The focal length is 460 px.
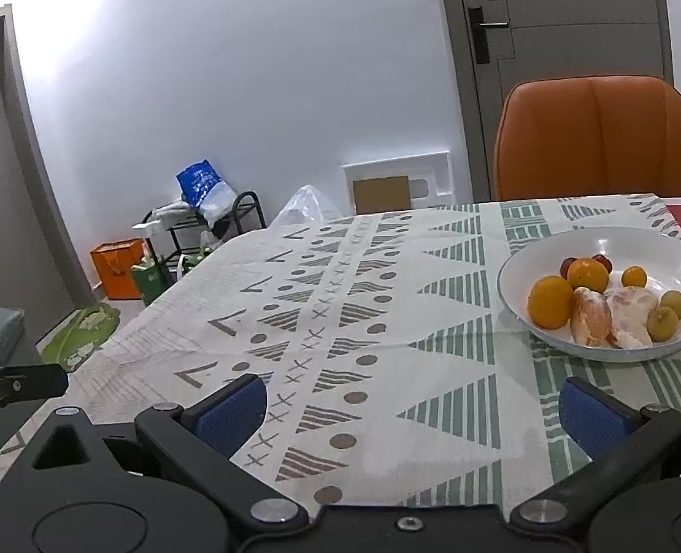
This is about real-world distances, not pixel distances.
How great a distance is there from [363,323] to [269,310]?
11.6 cm

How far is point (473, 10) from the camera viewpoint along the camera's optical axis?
1.492 metres

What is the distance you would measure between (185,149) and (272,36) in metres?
0.741

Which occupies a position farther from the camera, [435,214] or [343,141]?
[343,141]

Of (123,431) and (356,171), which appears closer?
(123,431)

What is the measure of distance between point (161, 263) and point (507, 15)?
204.9 centimetres

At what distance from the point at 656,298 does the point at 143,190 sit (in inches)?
99.71

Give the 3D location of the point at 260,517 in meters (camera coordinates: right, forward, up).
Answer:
(-0.012, 0.057, -0.033)

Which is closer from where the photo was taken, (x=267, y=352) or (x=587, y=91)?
(x=267, y=352)

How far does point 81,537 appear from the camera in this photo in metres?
0.048

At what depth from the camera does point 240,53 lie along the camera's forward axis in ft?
6.107

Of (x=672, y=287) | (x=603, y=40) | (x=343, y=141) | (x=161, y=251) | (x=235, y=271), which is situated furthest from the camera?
(x=161, y=251)

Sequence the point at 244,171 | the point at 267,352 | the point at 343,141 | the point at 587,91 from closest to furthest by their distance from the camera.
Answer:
the point at 267,352, the point at 587,91, the point at 343,141, the point at 244,171

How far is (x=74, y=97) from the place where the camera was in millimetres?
2259

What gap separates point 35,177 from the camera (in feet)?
7.704

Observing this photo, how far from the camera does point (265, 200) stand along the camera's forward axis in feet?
7.136

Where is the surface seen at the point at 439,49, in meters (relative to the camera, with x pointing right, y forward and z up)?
(0.365, 1.614, 0.893)

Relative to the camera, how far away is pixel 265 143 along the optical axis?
203.7 centimetres

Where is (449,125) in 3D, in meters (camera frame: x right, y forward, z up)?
(0.429, 1.747, 0.615)

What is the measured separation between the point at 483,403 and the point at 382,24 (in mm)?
1721

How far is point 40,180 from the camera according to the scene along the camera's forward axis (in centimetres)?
235.3

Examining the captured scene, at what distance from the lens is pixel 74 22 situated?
6.664 feet

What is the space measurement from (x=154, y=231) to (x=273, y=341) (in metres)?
1.960
